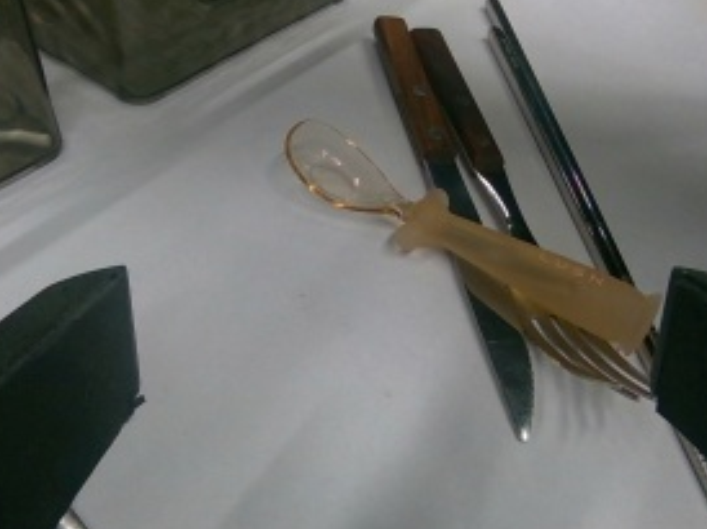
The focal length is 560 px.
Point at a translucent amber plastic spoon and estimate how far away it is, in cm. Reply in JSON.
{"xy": [561, 285], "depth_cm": 16.9}
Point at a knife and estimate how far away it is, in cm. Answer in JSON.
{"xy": [424, 122], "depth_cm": 22.2}
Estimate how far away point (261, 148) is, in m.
0.213
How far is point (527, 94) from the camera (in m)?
0.260
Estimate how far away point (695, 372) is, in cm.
7.8
